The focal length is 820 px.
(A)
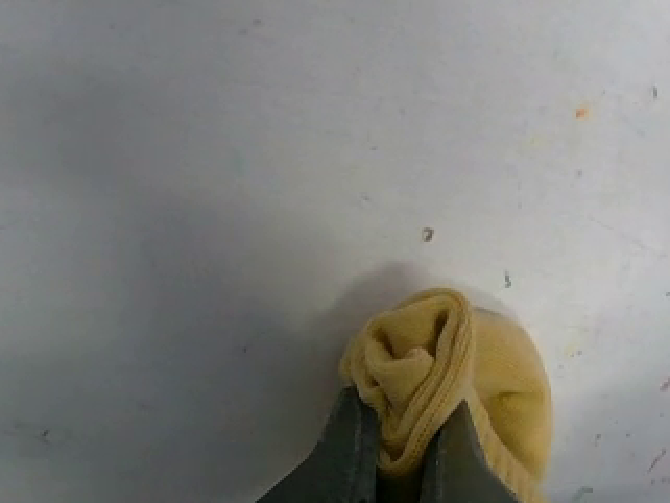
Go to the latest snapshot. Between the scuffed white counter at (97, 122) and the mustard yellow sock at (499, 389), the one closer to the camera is the scuffed white counter.
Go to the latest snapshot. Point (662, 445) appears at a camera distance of 0.23 meters.
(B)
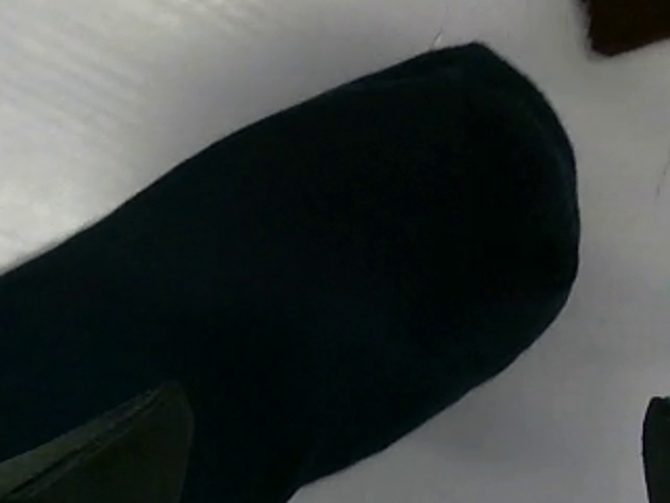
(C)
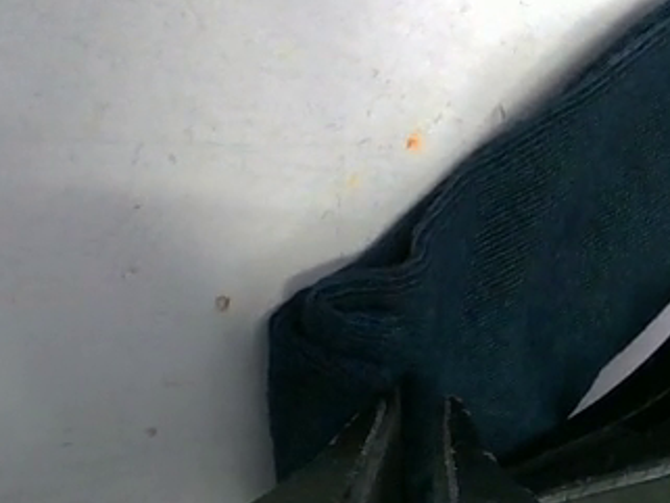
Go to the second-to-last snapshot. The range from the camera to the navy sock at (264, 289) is 0.18 meters.
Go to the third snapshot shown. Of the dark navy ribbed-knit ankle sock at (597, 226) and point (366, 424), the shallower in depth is point (366, 424).
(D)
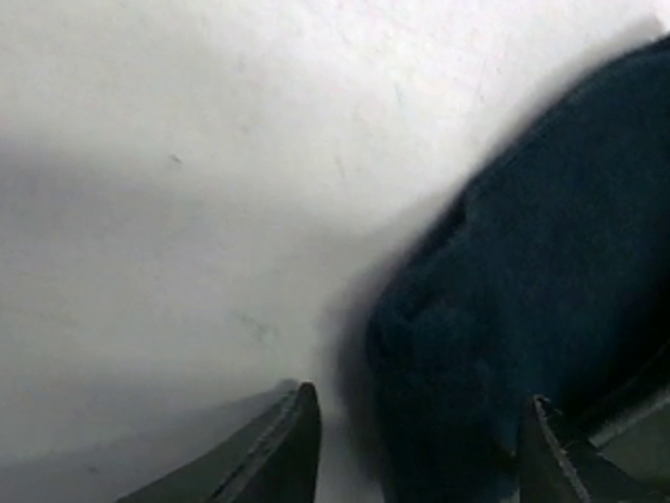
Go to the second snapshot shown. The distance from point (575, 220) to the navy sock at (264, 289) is 0.07 meters.
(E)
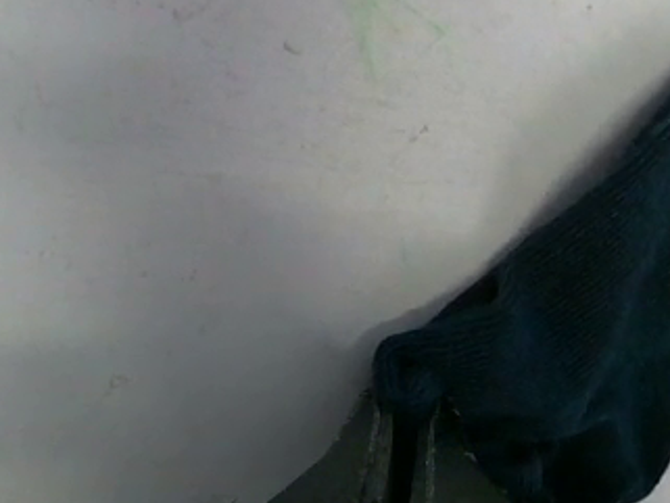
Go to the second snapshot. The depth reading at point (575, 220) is 0.19 meters.
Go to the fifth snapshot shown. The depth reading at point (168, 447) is 0.14 meters.
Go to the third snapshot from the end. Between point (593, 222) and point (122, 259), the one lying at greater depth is point (593, 222).
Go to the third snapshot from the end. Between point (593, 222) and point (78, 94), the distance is 0.11 meters.
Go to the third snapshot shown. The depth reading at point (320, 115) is 0.13 meters.
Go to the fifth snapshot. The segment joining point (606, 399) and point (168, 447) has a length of 0.09 meters.
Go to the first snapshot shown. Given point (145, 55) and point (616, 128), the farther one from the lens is point (616, 128).
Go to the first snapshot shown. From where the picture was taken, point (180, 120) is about 0.13 meters away.
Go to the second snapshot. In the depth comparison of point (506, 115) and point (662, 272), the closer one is point (506, 115).
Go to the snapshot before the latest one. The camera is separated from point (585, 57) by 0.20 meters.
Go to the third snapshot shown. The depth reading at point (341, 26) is 0.13 meters.
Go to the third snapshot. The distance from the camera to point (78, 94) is 0.11 meters.
